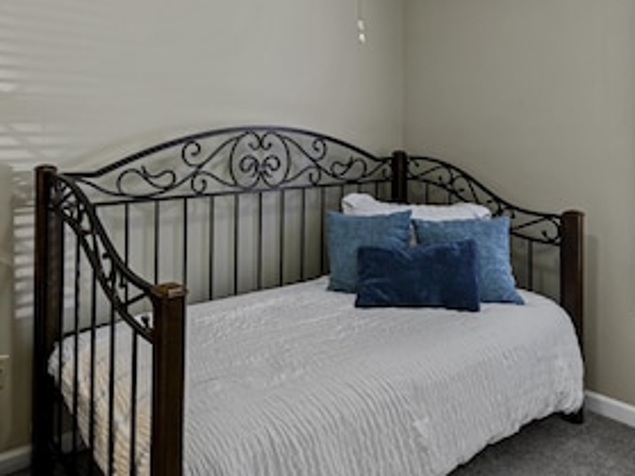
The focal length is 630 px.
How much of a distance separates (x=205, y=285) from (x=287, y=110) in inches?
38.3

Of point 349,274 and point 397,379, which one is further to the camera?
point 349,274

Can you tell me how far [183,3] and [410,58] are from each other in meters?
1.56

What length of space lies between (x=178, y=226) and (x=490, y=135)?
1.71 meters

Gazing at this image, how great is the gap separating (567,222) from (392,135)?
115 cm

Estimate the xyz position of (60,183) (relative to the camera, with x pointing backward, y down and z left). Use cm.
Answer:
(-221, -20, 94)

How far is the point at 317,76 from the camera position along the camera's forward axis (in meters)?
3.31

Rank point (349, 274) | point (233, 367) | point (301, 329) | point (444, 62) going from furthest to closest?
1. point (444, 62)
2. point (349, 274)
3. point (301, 329)
4. point (233, 367)

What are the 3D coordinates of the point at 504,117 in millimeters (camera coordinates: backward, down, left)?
(-3334, -647, -948)

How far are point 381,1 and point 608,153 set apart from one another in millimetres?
1479

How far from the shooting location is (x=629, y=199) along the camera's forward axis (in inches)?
117

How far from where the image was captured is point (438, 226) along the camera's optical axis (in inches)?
119

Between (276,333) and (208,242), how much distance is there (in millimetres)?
696

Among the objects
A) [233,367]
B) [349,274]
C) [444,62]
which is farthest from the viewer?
[444,62]

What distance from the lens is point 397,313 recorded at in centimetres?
272

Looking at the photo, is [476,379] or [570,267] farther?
[570,267]

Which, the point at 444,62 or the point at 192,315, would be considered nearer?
the point at 192,315

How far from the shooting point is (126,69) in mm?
2532

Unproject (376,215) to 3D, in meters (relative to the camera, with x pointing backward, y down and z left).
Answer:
(-3.07, -0.13, -0.26)

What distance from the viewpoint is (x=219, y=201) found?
2967mm

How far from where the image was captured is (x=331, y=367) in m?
2.15

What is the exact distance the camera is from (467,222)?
3.02 metres

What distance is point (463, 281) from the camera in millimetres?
2757
